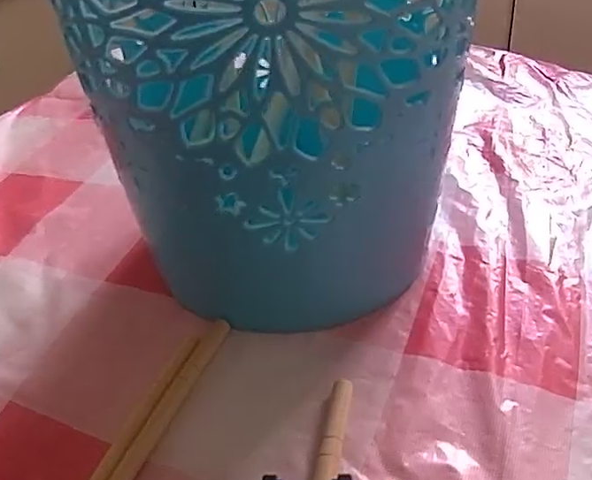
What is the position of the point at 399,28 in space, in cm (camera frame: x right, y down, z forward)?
(2.1, -4.5, 10.8)

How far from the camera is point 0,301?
0.611 ft

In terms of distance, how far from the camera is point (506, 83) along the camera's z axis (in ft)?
1.003

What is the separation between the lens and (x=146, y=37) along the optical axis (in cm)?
10.4

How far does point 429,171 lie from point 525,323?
2.32 inches

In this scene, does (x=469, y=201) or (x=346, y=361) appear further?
(x=469, y=201)

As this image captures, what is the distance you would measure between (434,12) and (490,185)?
126 millimetres

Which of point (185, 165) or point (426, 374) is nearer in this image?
point (185, 165)

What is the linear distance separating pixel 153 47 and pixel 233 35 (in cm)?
1.7

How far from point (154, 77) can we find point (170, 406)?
3.48 inches

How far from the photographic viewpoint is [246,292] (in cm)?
15.5

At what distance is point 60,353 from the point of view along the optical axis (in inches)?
6.46

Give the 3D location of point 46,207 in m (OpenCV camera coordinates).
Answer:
(-0.114, -0.020, 0.234)

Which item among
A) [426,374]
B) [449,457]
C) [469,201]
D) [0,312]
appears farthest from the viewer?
[469,201]

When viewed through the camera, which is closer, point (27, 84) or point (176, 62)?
point (176, 62)

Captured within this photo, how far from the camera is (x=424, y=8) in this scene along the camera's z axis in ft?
0.352

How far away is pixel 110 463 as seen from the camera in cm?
13.0

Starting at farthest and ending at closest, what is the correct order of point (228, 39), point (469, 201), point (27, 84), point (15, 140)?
point (27, 84) > point (15, 140) > point (469, 201) > point (228, 39)

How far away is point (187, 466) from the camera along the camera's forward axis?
130 millimetres

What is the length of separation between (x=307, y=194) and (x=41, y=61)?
4.737 ft

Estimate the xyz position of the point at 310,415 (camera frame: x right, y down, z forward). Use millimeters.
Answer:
(4, 47, 140)

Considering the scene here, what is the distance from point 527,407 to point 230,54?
0.384ft

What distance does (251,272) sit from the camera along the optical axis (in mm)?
149
